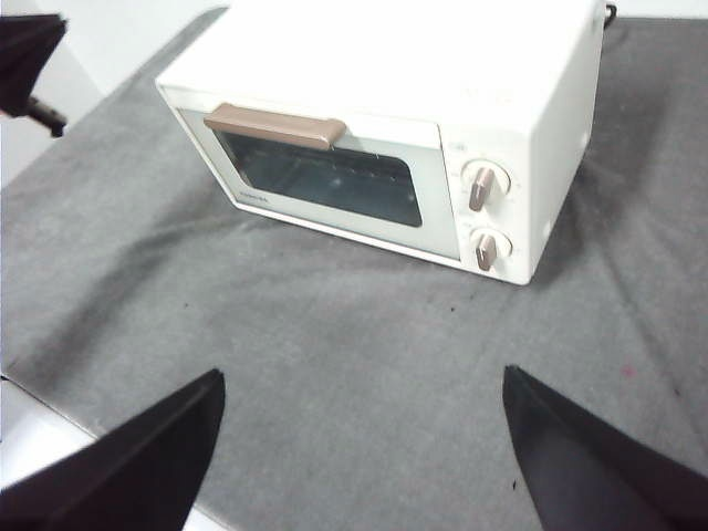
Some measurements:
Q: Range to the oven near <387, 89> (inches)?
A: ~14.9 in.
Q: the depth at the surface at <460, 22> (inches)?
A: ~16.0 in.
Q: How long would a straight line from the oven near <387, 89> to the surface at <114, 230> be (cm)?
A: ~48.2 cm.
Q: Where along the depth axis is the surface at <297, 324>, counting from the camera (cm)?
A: ~51.8 cm.
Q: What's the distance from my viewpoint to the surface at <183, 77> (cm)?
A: ~46.9 cm.
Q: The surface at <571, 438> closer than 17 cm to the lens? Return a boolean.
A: True
